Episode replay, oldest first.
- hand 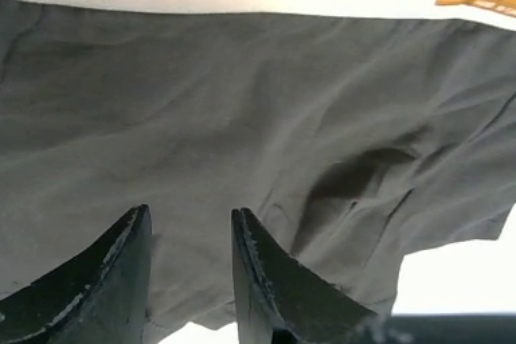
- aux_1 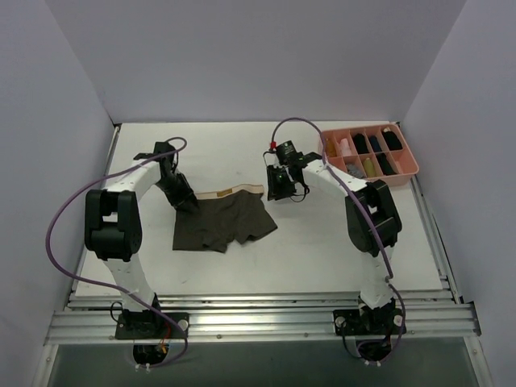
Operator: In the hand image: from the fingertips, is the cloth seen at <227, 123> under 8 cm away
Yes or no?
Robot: yes
